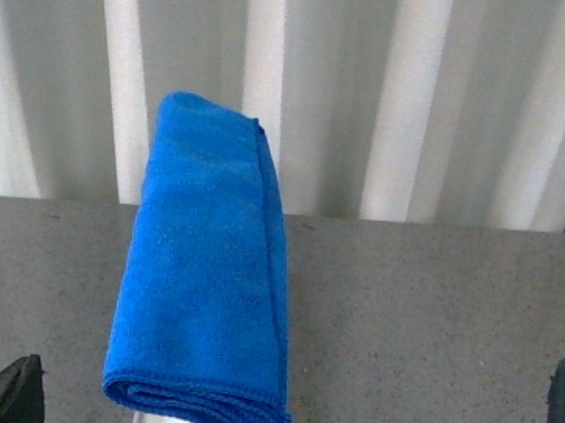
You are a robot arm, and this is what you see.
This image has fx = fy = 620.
The point at (x=168, y=406) closer than the towel at (x=201, y=274)? Answer in JSON. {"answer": true}
Measure the towel at (x=201, y=274) to the point at (x=187, y=328), straight line. Answer in mm. Answer in JSON. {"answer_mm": 41}
the camera and the point at (x=3, y=181) more than 2000 millimetres apart? Answer in JSON. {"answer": false}
From this vantage point, how far off is the point at (x=243, y=58) in mm? Answer in JSON. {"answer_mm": 653}
How long would a straight line from the point at (x=209, y=39) to the point at (x=310, y=153) be in mm? Answer in JSON. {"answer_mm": 164}
